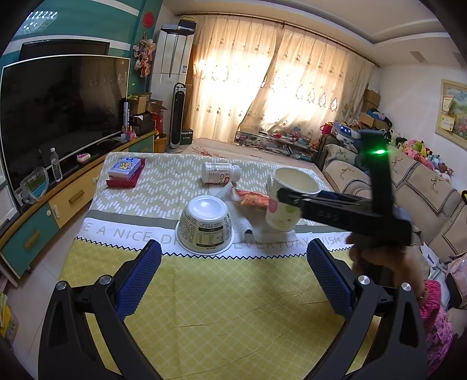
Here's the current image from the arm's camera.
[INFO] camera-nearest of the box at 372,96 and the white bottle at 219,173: The white bottle.
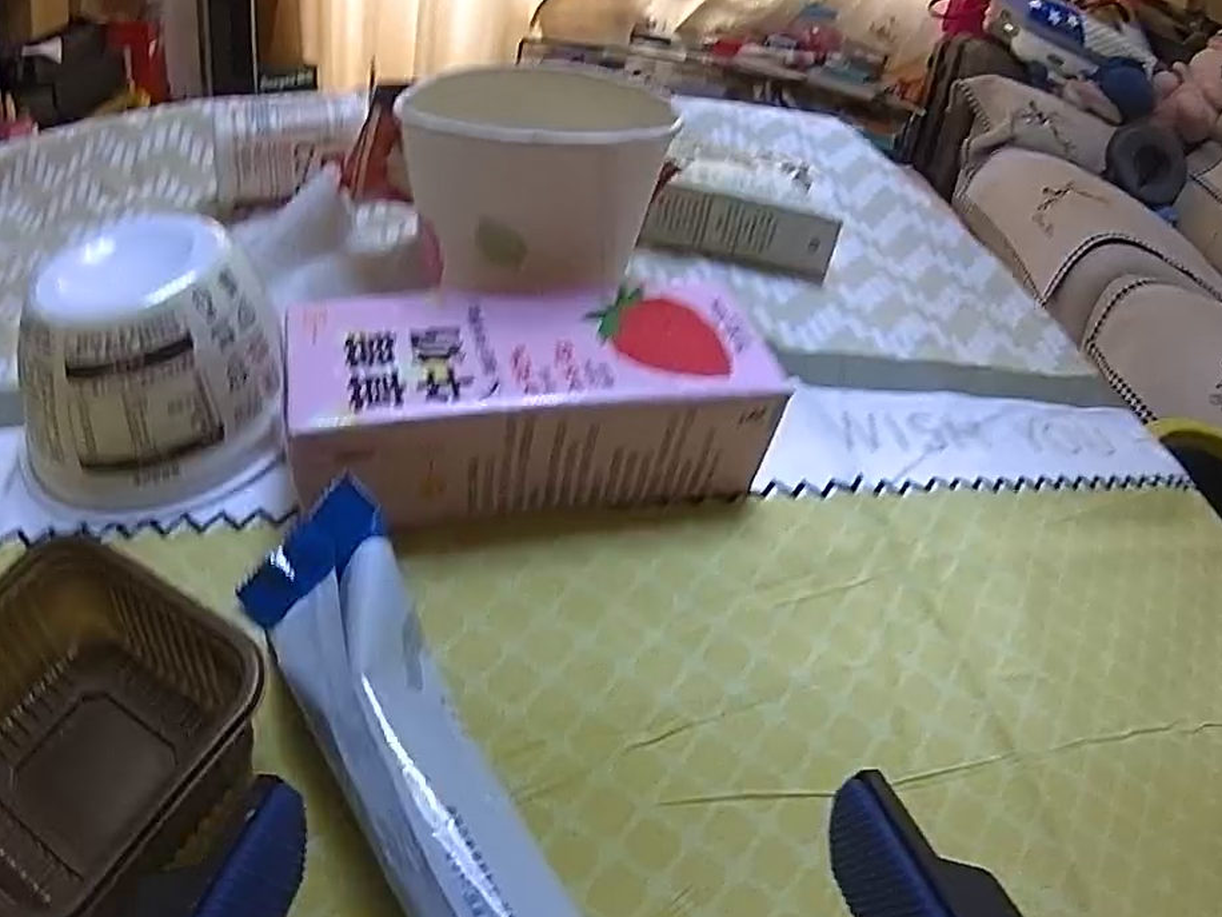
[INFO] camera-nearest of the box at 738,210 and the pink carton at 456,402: The pink carton.
